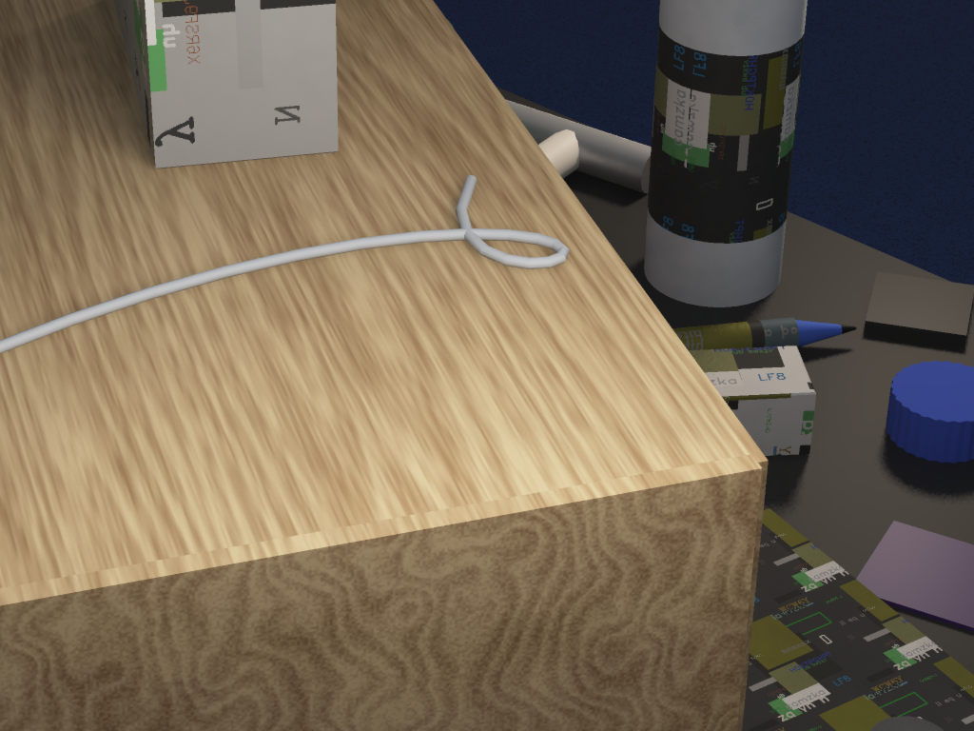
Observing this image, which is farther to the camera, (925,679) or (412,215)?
(925,679)

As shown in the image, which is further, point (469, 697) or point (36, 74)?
point (36, 74)

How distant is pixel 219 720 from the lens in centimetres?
66.8

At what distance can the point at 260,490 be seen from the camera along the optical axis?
2.196 feet

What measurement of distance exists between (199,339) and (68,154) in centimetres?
13.1

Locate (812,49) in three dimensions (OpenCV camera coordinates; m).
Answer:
(0.431, -0.418, 3.200)

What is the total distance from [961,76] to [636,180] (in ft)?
5.999

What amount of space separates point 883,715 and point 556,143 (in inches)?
19.79

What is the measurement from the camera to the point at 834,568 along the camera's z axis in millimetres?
1101

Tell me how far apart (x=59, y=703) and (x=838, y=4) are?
280.2 cm

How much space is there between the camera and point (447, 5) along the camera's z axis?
10.817 ft

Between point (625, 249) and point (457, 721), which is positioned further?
point (625, 249)

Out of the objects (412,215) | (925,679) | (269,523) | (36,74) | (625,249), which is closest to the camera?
(269,523)

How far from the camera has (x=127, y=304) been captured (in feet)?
2.451

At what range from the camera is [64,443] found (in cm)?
68.7

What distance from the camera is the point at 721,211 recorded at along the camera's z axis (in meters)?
1.282

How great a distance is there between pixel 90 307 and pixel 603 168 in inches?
27.94

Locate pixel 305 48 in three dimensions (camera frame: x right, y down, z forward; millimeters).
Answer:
(-61, -107, 813)

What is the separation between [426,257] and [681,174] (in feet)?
1.706

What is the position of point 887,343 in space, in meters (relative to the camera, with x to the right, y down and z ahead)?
(0.213, -0.012, 1.286)

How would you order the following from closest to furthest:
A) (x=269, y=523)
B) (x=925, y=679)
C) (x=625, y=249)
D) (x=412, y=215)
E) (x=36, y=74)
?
(x=269, y=523) < (x=412, y=215) < (x=36, y=74) < (x=925, y=679) < (x=625, y=249)

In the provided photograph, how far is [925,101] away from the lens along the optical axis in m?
3.076

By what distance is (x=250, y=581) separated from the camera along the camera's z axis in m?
0.646
